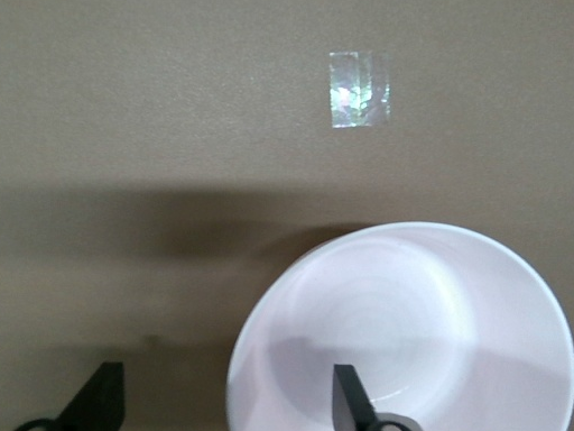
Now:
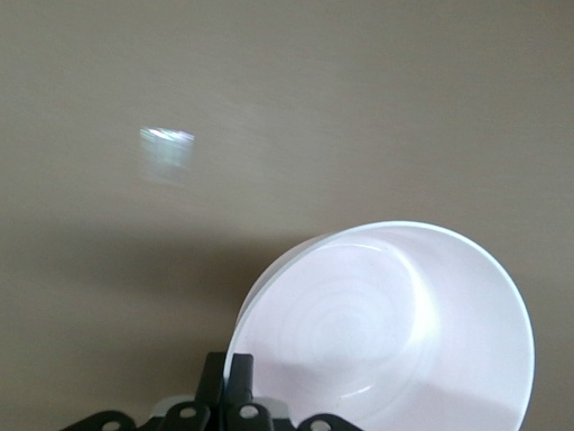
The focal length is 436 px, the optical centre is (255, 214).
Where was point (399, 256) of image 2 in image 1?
moved
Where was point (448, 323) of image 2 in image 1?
moved
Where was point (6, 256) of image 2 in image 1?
[156, 267]
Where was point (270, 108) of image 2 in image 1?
[498, 2]
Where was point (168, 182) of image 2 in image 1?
[366, 130]
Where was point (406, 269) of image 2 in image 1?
moved
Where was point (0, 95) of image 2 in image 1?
[113, 41]
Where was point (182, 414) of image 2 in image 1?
on the gripper
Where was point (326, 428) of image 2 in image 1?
on the gripper
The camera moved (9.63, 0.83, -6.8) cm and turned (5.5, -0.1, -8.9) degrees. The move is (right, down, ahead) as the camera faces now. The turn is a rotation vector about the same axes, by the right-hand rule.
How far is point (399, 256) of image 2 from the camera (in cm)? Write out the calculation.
Same point in image 1: it moved, so can't triangulate
Estimated depth ≈ 19.2 cm
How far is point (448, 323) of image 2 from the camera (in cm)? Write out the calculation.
Same point in image 1: it moved, so can't triangulate
Estimated depth ≈ 18.8 cm
